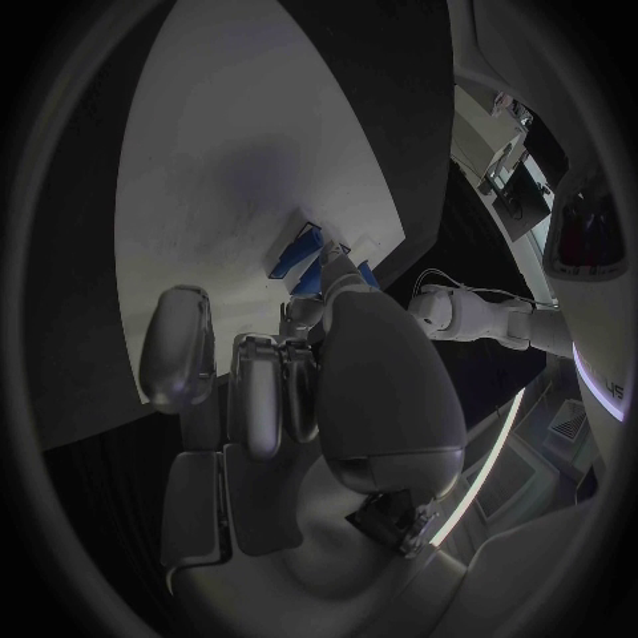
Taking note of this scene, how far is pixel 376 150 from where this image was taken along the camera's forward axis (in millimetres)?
118

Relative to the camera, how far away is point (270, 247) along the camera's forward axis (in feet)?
0.468

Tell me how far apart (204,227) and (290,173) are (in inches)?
2.37

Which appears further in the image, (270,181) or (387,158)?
(387,158)

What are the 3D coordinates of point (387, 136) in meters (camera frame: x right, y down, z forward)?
(0.060, -0.119, 0.110)

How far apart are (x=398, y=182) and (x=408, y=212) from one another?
0.096 m

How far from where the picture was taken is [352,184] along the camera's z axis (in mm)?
137

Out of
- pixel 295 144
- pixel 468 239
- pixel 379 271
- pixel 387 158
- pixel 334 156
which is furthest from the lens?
pixel 468 239

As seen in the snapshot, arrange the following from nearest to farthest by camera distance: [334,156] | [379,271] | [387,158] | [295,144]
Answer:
[295,144], [334,156], [387,158], [379,271]

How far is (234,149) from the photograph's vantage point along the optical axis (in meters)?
0.069

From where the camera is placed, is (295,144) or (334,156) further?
(334,156)

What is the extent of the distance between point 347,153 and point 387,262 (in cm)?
32.3

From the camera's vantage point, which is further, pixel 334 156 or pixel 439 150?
pixel 439 150

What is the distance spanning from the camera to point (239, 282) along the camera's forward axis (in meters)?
0.152

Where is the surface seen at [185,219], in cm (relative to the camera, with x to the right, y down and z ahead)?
(-7.3, -4.4, 7.9)

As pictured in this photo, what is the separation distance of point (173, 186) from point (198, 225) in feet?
0.089

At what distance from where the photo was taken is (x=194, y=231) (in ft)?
0.292

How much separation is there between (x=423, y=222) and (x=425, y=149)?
0.214 m

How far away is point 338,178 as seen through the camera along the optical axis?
123mm

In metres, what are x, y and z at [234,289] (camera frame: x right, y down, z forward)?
(-0.073, -0.021, 0.154)

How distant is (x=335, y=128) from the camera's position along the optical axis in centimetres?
8.7

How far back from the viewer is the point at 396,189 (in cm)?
18.1

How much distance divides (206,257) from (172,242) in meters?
0.028
